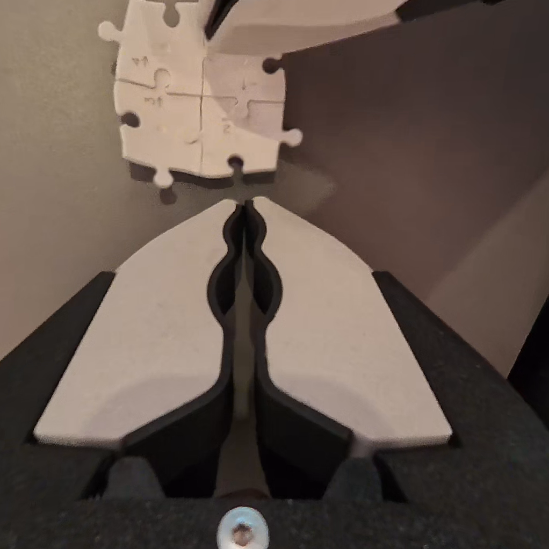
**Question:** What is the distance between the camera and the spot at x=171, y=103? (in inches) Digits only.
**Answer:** 5.2

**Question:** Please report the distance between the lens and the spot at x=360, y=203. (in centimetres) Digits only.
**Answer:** 15.7

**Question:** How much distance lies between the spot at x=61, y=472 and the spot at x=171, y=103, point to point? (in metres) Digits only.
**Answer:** 0.110

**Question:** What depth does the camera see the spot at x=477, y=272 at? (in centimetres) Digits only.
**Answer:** 17.0

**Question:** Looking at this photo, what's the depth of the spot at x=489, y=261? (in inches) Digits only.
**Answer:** 6.7

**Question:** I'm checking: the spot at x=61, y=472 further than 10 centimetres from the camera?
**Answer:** nope

